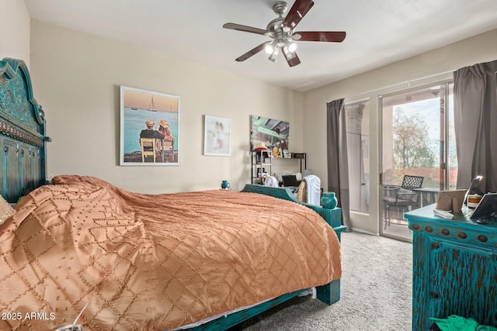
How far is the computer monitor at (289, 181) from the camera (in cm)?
455.1
